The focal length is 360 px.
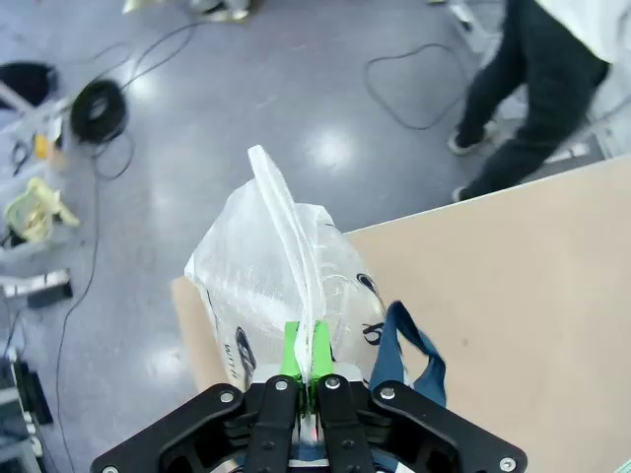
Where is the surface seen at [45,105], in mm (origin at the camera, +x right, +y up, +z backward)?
(-1423, 714, -1406)

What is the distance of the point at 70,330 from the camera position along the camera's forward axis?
4.421 ft

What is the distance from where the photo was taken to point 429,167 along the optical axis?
1.391 meters

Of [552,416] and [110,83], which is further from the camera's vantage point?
[110,83]

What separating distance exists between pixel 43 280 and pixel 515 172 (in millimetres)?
2020

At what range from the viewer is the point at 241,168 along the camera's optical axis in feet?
4.630

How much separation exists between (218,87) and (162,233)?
2.284ft

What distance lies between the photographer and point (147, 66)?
59.78 inches

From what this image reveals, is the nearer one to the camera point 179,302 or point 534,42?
point 179,302

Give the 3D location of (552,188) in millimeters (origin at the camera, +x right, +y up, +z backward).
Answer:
(368, 81, -465)

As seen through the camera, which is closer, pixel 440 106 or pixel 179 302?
pixel 179 302

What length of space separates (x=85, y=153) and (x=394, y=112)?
1472 millimetres

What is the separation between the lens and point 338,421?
89 mm

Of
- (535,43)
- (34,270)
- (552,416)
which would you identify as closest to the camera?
(552,416)

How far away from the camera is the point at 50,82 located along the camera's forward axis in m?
1.559

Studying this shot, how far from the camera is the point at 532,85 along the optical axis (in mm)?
674

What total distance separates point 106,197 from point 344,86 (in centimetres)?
117.3

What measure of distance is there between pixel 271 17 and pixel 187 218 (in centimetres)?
107.4

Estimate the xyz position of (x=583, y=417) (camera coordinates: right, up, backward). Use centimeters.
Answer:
(44.1, -29.0, -41.4)

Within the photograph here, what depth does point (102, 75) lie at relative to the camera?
5.028ft

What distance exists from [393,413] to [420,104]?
1.545 metres

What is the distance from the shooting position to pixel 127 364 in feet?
4.325

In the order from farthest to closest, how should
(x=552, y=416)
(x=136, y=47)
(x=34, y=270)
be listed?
(x=136, y=47)
(x=34, y=270)
(x=552, y=416)
